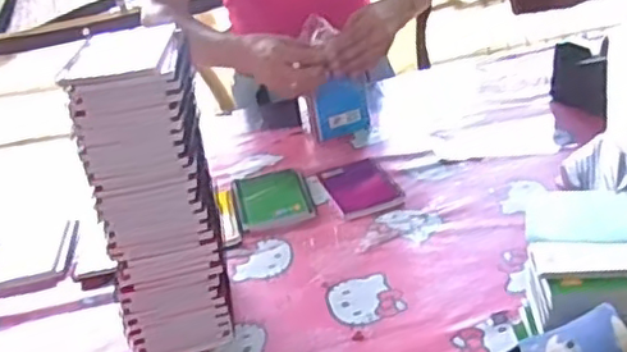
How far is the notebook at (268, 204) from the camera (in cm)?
98.0
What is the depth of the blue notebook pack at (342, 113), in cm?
113.4
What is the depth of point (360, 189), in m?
0.990
